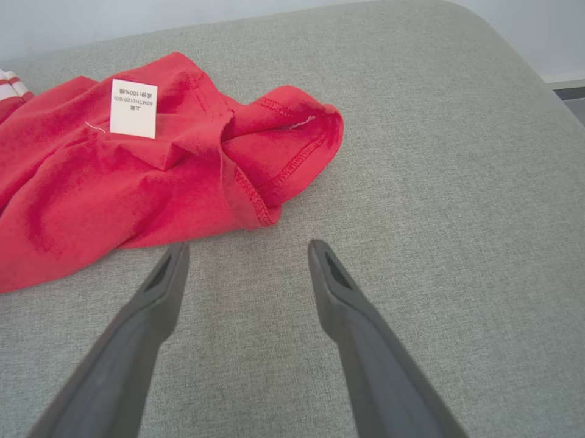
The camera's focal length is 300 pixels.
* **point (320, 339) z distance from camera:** 16.5 cm.
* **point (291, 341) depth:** 16.3 cm.
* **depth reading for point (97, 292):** 16.4 cm.
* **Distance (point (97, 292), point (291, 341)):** 11.8 cm.
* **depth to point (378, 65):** 28.6 cm.
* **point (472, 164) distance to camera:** 23.4 cm.
